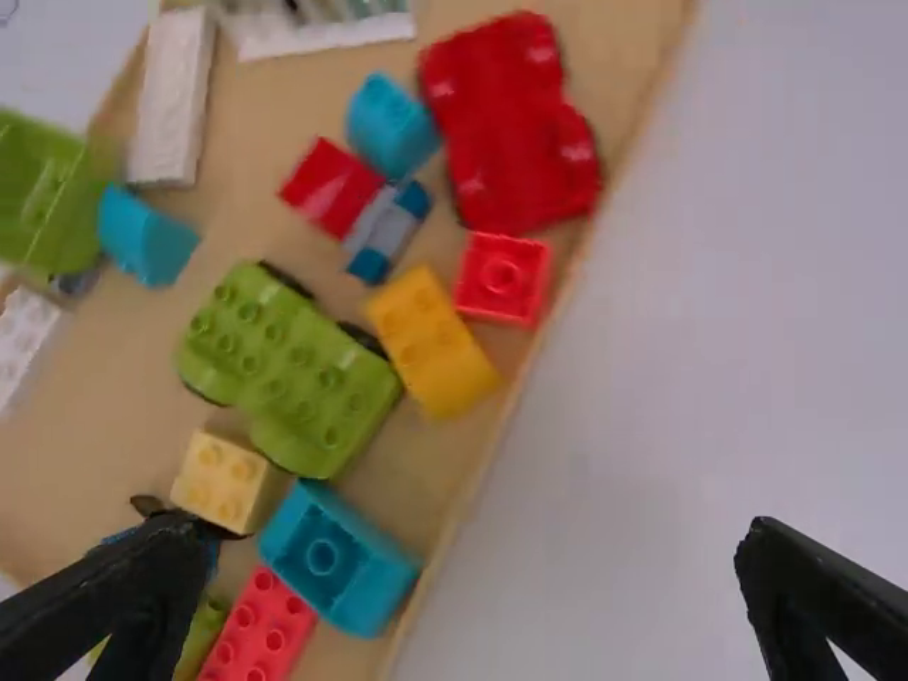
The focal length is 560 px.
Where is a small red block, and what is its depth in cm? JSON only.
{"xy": [504, 278], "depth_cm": 21.4}
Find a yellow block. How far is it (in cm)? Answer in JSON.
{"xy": [430, 341], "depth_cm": 21.5}
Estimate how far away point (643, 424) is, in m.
0.214
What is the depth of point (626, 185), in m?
0.232
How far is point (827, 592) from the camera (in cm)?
7.2
